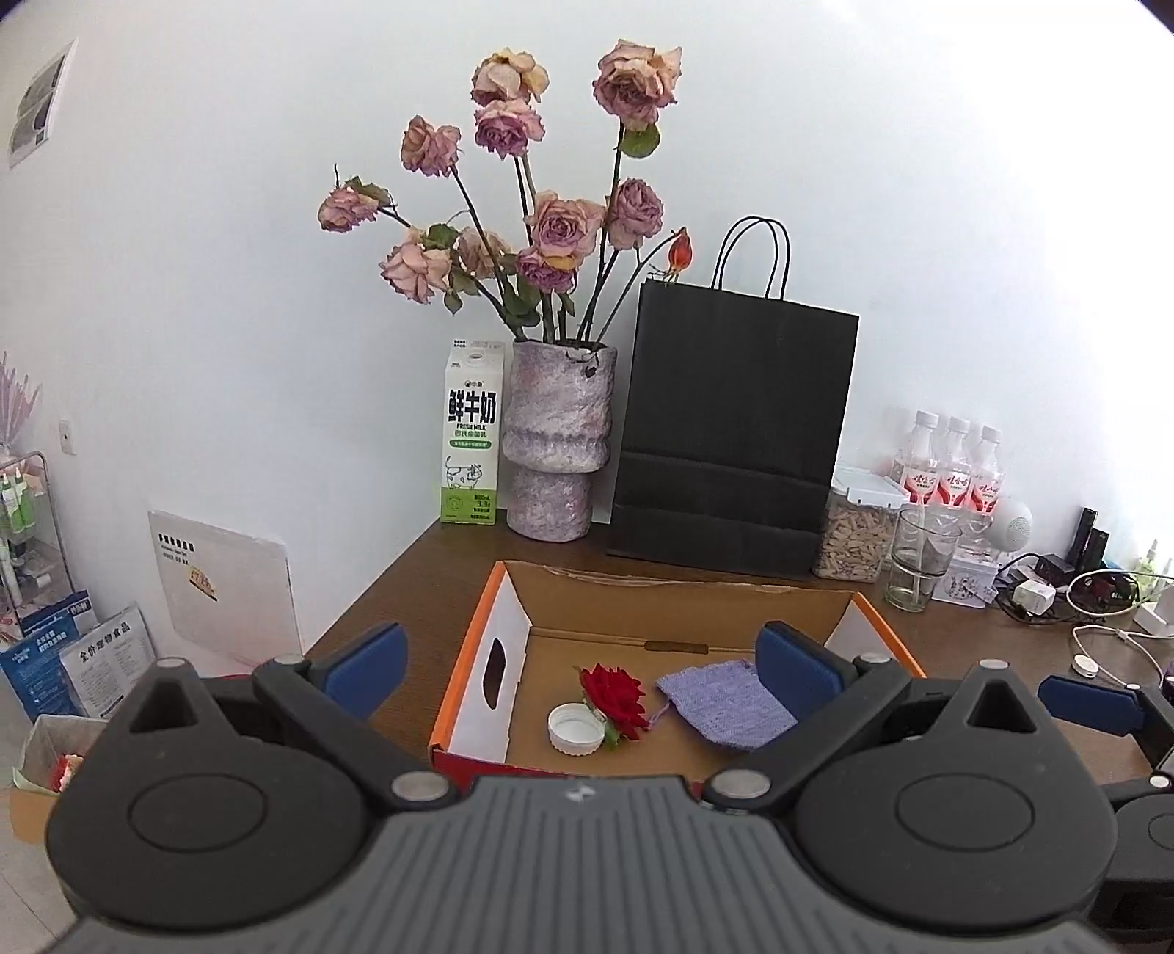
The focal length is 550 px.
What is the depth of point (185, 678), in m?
0.073
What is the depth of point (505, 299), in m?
0.590
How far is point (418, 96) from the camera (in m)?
0.625
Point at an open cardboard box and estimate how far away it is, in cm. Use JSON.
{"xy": [506, 609], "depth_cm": 43.1}
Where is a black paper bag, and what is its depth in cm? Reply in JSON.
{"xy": [734, 433], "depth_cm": 61.1}
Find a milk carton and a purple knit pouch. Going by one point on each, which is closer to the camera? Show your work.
Milk carton: pixel (473, 433), depth ≈ 66.8 cm
Purple knit pouch: pixel (723, 701), depth ≈ 39.9 cm
Comparison: 39.9 < 66.8
Answer: purple knit pouch
